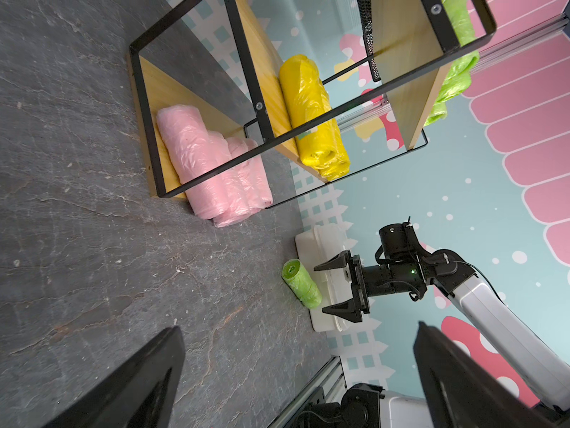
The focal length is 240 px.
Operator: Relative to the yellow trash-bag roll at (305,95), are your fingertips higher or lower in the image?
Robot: lower
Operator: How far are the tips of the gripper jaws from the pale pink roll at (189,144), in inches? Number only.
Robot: 11.4
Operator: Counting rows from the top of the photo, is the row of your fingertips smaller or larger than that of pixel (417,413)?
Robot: smaller
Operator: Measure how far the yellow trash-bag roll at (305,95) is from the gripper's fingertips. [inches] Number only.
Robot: 11.1
